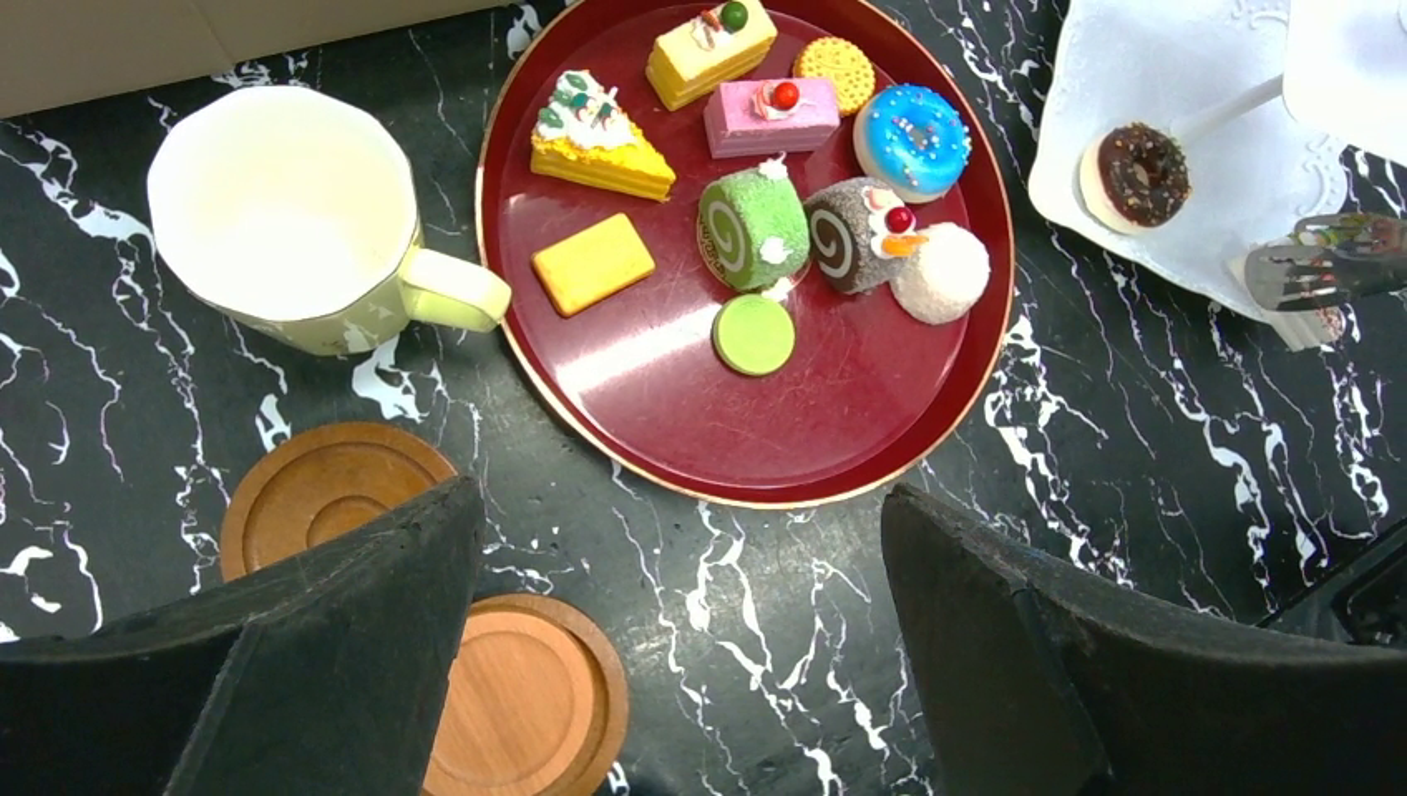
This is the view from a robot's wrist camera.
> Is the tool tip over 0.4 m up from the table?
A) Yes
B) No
B
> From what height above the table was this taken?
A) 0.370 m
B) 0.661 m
A
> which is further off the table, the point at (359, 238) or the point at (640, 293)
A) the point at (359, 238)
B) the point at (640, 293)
A
